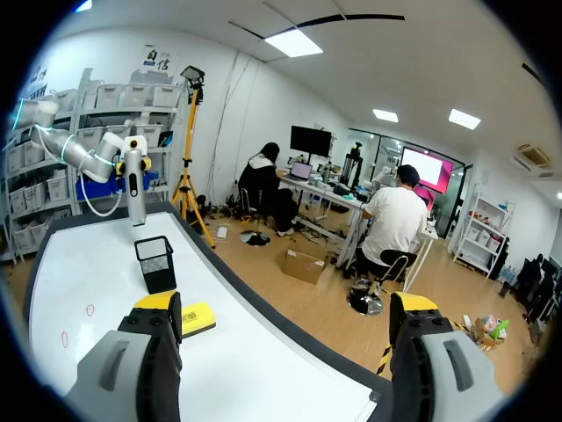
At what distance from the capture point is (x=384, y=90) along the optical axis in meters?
2.538

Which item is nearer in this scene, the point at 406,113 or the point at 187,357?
the point at 187,357

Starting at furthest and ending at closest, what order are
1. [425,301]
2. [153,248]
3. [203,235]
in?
[203,235], [153,248], [425,301]

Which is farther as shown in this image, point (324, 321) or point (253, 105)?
point (253, 105)

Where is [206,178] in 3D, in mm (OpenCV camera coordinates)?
(-1197, -563, 2605)

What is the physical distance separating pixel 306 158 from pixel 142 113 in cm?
294.2

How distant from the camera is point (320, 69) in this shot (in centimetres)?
249.8

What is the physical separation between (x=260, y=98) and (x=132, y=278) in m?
3.269

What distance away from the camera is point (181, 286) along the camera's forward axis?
34.7 centimetres

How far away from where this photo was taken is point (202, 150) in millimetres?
2384

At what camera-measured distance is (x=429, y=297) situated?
1.572 meters

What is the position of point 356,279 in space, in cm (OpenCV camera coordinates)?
(75.1, 68.1, 179.3)

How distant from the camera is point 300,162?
7.572 ft

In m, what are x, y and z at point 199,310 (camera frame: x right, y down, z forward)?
(-0.155, 0.173, 0.277)

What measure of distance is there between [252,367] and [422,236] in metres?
1.534

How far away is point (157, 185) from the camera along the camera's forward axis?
165.0cm

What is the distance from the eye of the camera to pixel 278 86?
2.914m

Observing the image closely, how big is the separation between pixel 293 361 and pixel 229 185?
9.807 feet

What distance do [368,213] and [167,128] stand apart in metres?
2.166

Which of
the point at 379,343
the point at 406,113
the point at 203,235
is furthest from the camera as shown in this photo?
the point at 406,113

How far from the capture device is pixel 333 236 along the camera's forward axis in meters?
2.213

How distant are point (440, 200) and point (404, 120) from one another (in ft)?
8.226
